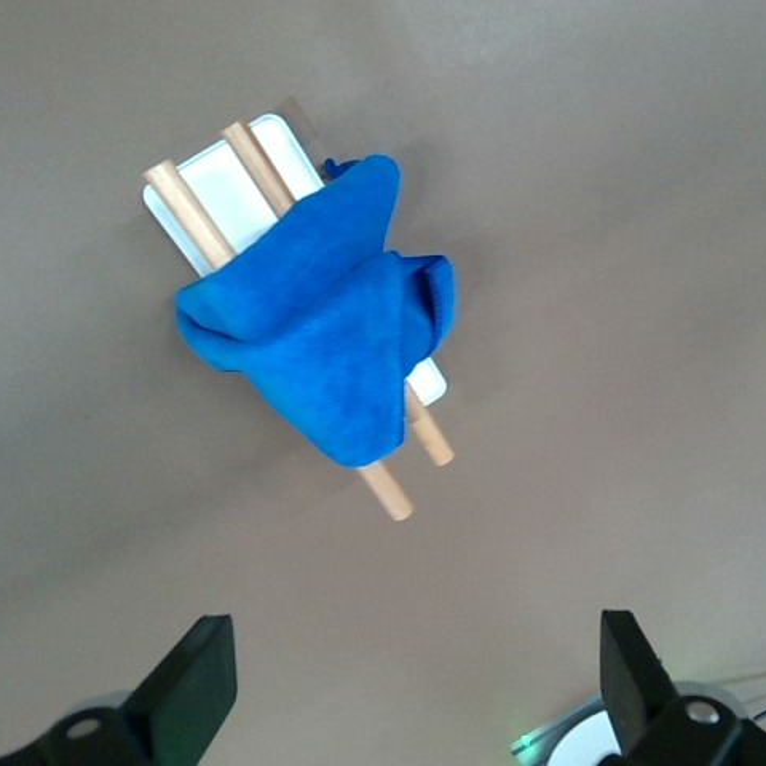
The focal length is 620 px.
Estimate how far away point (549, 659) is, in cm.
64.5
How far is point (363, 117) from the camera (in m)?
0.430
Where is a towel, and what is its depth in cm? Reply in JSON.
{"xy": [321, 315], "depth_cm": 32.8}
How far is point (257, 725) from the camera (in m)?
0.566
